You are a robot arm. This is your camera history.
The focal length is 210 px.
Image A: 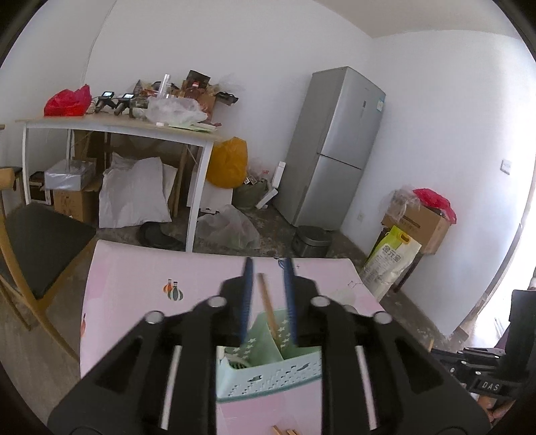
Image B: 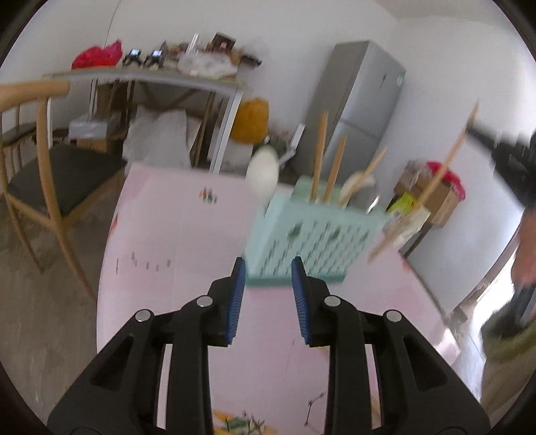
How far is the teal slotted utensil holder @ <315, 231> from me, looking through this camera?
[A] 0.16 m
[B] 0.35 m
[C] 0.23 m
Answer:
C
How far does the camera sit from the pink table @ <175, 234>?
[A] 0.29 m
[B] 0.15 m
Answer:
A
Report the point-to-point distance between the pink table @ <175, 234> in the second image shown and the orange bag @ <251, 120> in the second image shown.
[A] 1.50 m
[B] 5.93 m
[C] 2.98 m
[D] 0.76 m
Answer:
A
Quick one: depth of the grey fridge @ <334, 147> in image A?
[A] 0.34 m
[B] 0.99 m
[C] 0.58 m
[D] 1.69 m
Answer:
D
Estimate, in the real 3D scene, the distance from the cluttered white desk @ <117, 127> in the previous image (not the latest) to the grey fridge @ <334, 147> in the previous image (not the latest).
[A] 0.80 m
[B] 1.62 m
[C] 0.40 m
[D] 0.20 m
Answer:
B
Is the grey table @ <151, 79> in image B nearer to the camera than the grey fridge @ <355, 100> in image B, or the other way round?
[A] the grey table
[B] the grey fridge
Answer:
A
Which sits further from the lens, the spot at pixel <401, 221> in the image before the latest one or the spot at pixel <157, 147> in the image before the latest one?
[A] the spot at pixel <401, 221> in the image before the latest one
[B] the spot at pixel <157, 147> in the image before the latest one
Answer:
B
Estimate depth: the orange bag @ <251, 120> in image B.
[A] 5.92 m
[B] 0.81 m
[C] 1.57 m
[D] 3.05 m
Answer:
C
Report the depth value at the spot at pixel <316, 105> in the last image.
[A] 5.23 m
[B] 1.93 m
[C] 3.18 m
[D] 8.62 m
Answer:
B
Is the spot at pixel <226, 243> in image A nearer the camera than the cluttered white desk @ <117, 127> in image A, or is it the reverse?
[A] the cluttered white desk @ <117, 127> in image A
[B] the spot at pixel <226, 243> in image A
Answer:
A
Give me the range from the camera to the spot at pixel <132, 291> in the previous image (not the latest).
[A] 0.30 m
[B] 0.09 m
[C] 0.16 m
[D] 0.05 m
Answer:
A
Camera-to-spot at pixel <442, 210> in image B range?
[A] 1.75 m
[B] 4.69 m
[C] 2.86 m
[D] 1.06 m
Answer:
D
